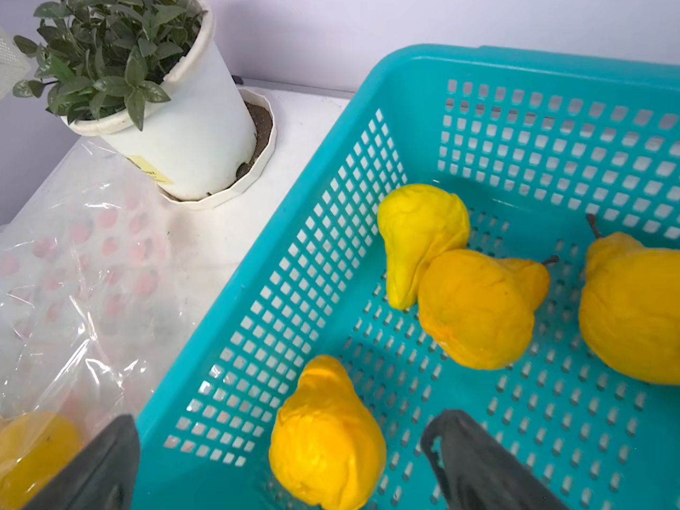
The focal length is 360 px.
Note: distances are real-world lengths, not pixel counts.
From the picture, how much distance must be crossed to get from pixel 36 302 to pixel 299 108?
0.388 meters

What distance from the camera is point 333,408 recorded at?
207 millimetres

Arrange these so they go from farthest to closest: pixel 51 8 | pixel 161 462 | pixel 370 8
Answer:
1. pixel 370 8
2. pixel 51 8
3. pixel 161 462

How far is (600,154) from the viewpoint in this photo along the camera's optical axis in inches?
9.86

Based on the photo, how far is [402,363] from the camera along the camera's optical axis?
10.95 inches

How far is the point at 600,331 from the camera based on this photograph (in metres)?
0.227

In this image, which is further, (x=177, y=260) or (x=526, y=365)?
(x=177, y=260)

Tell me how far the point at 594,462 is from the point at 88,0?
1.440ft

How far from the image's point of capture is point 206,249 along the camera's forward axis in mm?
364

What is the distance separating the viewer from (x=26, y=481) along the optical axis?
24.2cm

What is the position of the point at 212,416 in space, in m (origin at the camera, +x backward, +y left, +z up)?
(-0.219, 0.080, -0.093)

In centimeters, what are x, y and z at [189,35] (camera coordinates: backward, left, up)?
(-27.9, 12.9, 17.5)

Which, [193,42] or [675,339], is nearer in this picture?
[675,339]

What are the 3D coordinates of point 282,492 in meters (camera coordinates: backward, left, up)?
(-0.256, 0.042, -0.153)

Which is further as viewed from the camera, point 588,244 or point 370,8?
point 370,8

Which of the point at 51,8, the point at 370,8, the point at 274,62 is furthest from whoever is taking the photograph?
the point at 274,62

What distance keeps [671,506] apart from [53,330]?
51.0cm

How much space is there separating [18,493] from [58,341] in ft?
0.511

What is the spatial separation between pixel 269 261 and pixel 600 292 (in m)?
0.188

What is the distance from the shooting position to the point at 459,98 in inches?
10.56

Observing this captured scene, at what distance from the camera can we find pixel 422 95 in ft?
0.912

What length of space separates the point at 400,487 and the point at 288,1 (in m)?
0.432

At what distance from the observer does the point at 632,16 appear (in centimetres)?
27.8
